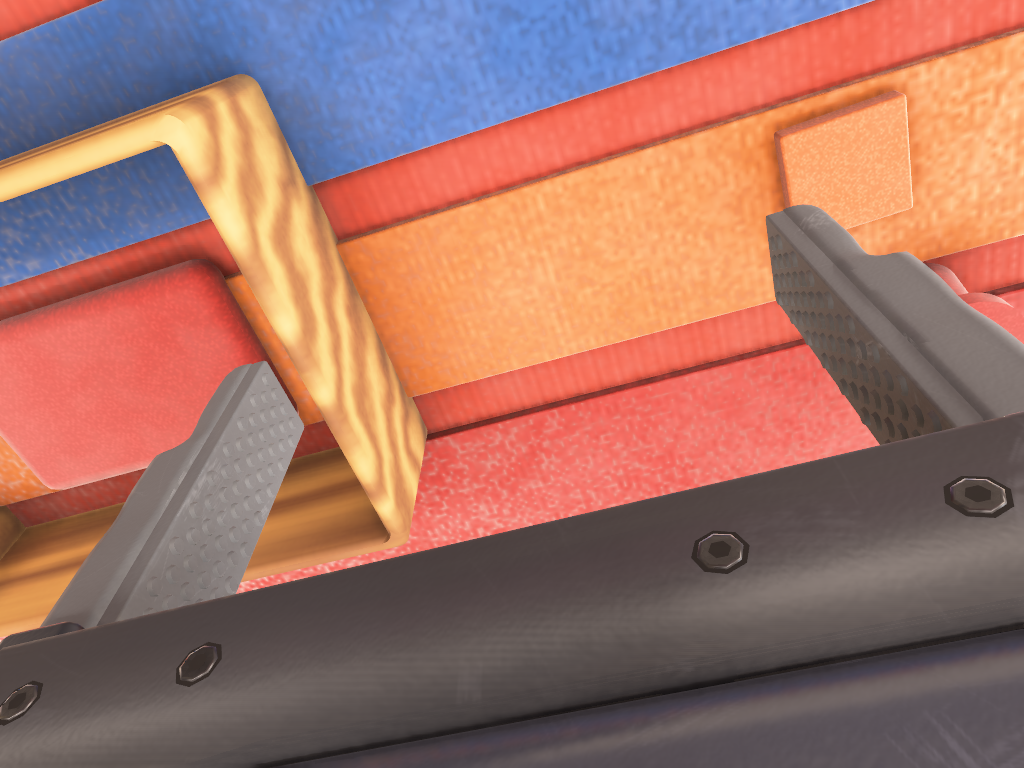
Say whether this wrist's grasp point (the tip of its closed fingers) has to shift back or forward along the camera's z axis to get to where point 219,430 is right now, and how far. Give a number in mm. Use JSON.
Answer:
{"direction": "back", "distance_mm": 18}

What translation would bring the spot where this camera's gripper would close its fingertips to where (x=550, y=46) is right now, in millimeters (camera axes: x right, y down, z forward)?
(21, -176, 237)

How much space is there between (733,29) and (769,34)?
0.021 m

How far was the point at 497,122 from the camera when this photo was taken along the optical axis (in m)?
0.415

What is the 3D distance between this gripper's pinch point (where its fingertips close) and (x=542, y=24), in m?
0.296

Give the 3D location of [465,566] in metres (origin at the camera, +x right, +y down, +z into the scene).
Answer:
(-0.004, 0.018, 0.068)

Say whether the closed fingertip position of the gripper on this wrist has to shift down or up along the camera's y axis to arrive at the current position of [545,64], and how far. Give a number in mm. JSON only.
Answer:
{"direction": "up", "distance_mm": 168}

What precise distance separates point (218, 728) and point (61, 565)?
1.925 ft

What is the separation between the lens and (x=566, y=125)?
42.3 centimetres

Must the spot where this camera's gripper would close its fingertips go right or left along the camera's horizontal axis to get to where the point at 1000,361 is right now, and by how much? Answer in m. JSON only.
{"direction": "right", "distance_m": 0.059}

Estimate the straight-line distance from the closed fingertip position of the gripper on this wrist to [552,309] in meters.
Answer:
0.328

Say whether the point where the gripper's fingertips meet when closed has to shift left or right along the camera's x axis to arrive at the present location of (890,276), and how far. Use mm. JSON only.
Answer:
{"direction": "right", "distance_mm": 58}

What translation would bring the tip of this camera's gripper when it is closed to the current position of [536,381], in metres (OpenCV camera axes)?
(0.018, 0.010, 0.366)

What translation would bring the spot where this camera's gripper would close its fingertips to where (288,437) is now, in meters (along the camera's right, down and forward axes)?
(-0.051, 0.024, 0.004)

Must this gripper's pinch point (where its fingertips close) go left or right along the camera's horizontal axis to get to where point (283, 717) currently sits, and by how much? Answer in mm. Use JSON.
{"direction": "left", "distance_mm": 20}

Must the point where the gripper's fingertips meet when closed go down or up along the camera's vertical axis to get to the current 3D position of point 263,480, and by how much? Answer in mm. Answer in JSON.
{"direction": "down", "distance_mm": 32}

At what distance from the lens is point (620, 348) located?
0.506 m

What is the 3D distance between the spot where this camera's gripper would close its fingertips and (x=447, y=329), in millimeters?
338

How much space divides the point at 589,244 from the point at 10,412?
1.401 feet

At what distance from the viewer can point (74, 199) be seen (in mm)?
441
